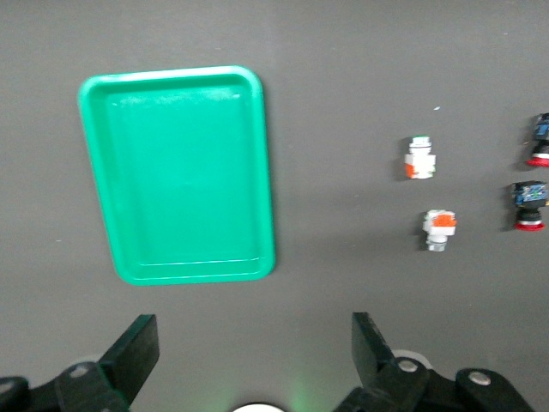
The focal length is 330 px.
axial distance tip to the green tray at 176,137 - 0.363 m.
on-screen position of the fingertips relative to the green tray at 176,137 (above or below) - Below.
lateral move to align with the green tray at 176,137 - Left 0.146 m.
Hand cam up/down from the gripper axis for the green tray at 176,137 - Up.
